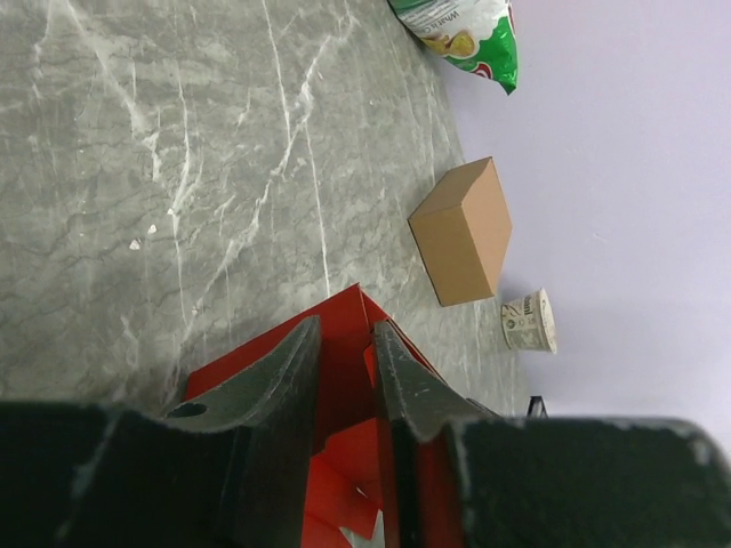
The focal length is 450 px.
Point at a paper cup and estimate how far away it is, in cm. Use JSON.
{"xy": [530, 322], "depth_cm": 58.8}
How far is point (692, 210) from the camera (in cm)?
56.0
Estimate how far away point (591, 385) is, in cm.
67.9
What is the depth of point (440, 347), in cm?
40.8
